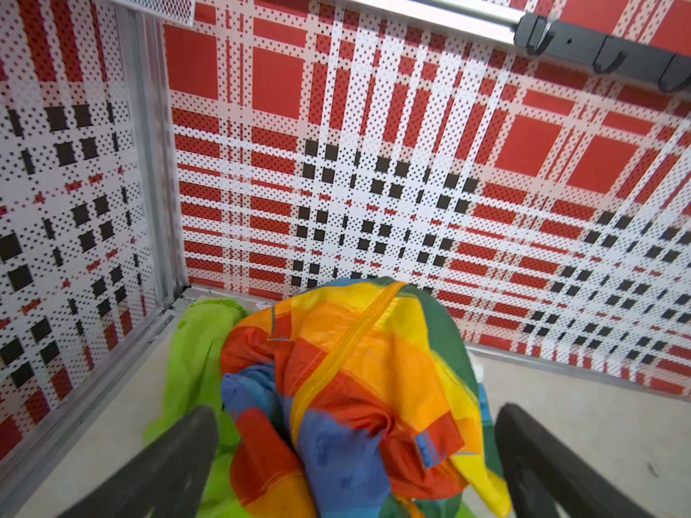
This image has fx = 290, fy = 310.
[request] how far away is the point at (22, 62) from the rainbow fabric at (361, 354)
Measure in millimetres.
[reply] 396
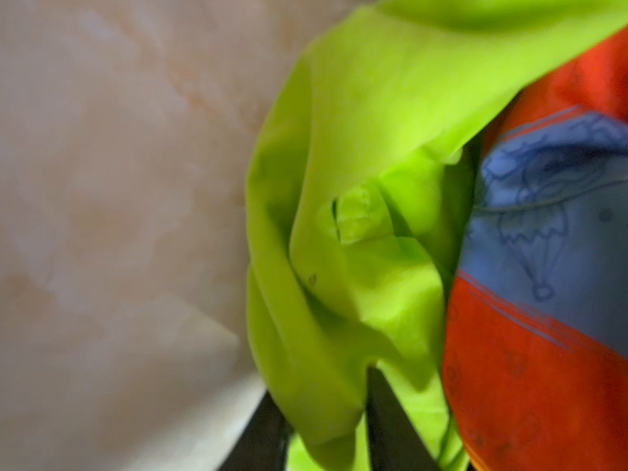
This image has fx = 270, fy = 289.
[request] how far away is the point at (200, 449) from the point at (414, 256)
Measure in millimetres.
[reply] 96
